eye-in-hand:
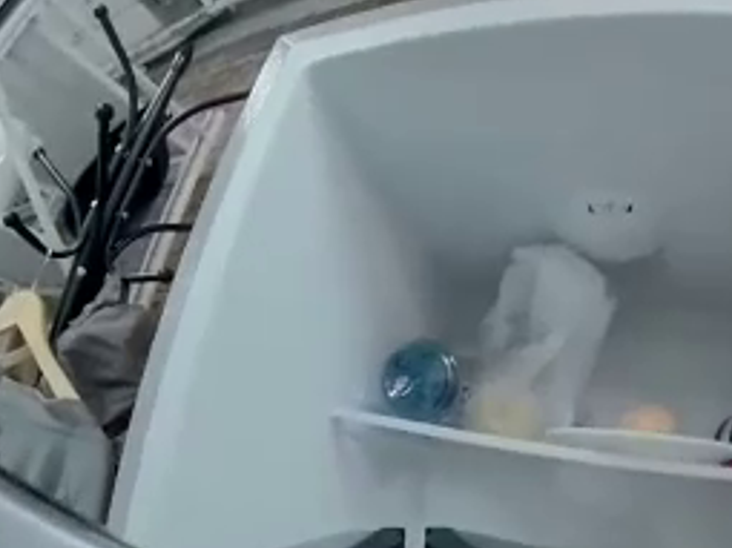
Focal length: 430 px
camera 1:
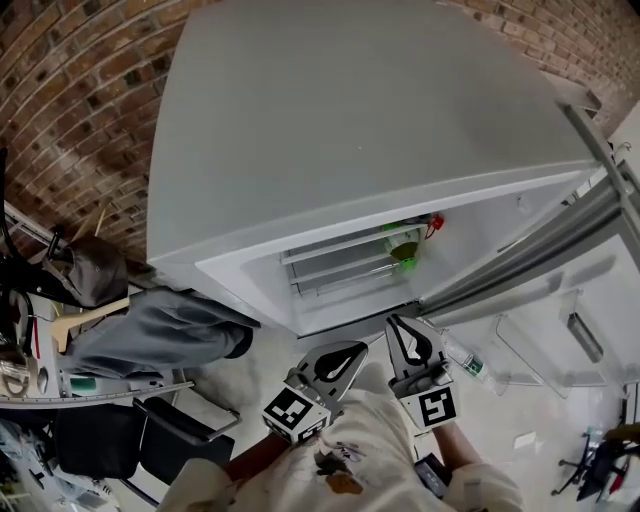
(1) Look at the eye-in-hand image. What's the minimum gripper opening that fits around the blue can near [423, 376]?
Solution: 67 mm.
